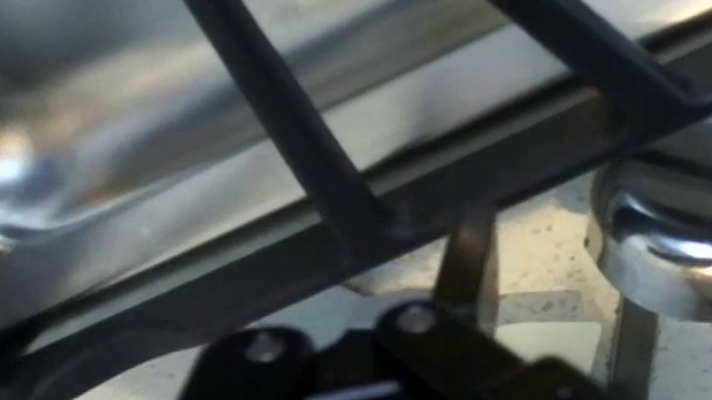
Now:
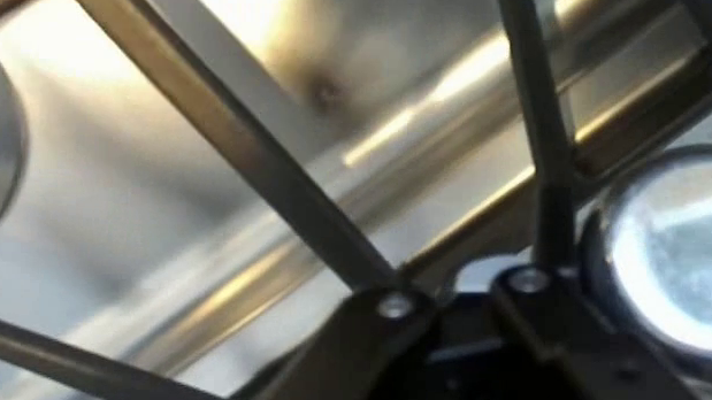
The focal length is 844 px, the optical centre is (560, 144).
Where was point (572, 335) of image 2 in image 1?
on the gripper
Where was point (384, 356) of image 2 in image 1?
on the gripper
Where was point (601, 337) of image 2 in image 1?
on the gripper
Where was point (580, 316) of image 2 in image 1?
on the gripper
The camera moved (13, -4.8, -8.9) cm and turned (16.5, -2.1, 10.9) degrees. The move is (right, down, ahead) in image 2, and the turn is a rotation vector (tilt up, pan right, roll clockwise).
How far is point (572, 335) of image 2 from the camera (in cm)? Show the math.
In image 1: it moves with the camera, so can't triangulate
Estimated depth ≈ 10.6 cm
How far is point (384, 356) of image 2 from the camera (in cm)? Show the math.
In image 1: it moves with the camera, so can't triangulate
Estimated depth ≈ 10.5 cm
